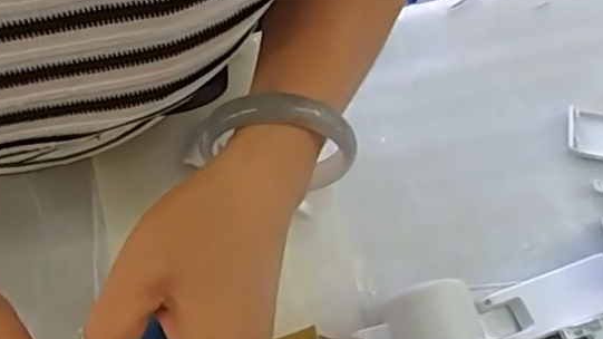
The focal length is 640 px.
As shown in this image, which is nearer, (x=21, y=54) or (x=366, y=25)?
(x=21, y=54)

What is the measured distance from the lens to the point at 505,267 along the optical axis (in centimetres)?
47.6

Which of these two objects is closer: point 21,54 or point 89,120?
point 21,54

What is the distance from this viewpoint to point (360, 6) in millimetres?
328

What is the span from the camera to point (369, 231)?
1.570ft

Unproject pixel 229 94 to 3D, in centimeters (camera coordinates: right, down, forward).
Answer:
(-5.4, -5.6, 47.4)

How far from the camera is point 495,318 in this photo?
1.507ft

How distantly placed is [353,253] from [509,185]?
0.137 m

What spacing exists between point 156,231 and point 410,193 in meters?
0.285

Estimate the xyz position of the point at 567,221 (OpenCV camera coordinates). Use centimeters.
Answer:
(20.2, 3.9, 49.6)

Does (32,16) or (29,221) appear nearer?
(32,16)

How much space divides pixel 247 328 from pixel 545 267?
30.9cm

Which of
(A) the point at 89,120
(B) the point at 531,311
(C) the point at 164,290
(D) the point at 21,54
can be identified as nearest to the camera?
(C) the point at 164,290

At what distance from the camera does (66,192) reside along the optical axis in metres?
0.474

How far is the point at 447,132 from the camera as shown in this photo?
514 millimetres

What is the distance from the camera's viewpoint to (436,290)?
0.432 m

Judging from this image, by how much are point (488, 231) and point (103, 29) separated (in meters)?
0.331

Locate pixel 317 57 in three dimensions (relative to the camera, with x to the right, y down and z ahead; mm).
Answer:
(8, -57, 325)

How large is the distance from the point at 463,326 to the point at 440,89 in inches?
7.94

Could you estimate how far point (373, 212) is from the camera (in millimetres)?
484

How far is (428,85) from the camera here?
526 mm

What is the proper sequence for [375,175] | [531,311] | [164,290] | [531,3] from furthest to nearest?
1. [531,3]
2. [375,175]
3. [531,311]
4. [164,290]

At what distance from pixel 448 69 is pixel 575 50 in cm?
11.2
